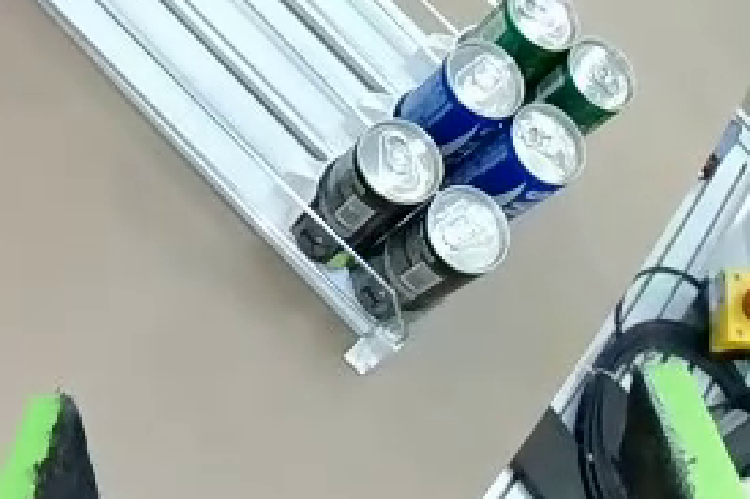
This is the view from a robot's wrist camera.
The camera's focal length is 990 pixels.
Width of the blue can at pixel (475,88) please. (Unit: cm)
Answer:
7 cm
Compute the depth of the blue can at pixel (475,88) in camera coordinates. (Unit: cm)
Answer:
56 cm
